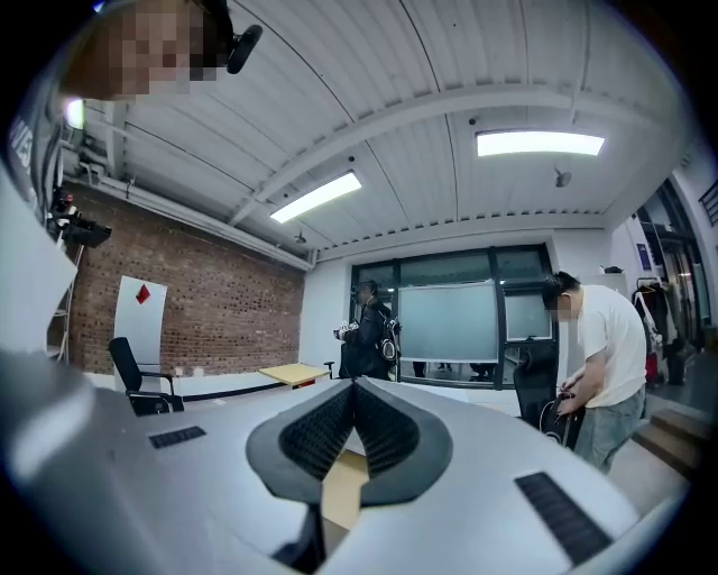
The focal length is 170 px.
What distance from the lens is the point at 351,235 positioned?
2785 millimetres

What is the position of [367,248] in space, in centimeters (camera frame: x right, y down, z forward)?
(16.5, -74.7, 287.0)

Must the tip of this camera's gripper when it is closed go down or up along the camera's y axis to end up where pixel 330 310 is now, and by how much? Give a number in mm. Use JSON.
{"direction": "down", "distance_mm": 298}

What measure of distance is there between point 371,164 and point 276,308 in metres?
2.74

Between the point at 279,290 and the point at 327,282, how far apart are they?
0.92 metres

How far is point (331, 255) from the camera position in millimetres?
3234

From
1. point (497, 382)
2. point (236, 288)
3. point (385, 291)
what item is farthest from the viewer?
point (385, 291)

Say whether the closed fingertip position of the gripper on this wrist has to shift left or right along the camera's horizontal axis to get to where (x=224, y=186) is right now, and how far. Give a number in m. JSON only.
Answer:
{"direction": "left", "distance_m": 1.626}

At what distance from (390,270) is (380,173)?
1.75m

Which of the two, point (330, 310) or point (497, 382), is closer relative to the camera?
point (497, 382)

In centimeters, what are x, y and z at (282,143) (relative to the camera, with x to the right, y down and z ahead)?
(-68.5, -134.5, 115.8)

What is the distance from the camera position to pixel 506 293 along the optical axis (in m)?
2.01

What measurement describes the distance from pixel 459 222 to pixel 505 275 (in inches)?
42.18

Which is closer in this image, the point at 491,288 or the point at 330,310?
the point at 491,288

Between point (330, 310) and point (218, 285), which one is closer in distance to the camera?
point (218, 285)

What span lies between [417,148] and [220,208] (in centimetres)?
264.1

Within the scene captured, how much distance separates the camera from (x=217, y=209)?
75.32 inches

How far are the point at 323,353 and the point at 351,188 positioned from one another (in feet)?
8.86

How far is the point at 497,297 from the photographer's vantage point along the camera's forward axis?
2069 millimetres

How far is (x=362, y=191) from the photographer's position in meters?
1.81

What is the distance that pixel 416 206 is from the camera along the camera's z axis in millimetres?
1981

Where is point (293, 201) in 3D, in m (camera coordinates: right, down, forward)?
(-0.669, -0.936, 1.568)

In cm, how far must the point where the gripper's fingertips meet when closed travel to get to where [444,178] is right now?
209.0

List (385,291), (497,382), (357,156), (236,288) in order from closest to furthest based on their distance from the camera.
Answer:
(357,156) < (497,382) < (236,288) < (385,291)

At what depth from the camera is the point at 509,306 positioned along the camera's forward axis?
6.438 feet

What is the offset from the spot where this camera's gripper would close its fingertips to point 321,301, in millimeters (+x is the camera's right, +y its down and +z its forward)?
(-709, 139, 3155)

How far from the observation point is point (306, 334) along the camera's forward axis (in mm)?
3276
